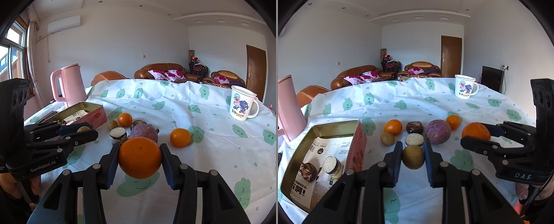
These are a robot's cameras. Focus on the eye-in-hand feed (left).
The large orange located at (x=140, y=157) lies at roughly 3.6 in from the camera.
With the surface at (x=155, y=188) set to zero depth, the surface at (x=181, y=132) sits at 2.3 in.
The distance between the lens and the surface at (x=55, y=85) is 14.6 in.
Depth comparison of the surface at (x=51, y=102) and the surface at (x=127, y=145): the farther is the surface at (x=51, y=102).
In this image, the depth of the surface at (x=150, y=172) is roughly 3.5 in.
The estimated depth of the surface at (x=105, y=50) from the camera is 81.7 in.
